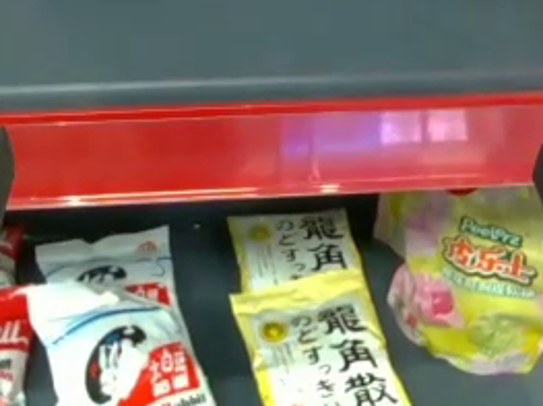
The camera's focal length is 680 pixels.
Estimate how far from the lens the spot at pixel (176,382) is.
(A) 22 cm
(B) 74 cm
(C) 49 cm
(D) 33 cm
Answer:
C
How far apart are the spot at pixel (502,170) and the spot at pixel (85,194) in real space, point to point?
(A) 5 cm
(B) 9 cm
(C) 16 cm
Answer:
C
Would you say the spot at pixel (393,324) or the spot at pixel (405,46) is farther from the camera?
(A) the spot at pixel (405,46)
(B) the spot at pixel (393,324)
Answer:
B
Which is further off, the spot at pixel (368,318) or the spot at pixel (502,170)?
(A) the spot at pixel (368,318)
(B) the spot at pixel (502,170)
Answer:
A
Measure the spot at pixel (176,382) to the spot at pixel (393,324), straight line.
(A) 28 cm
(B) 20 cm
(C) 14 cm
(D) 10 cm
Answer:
B
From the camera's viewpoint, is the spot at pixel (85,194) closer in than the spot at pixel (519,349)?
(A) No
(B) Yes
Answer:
B
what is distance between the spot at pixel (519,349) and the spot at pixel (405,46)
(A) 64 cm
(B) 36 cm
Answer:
B
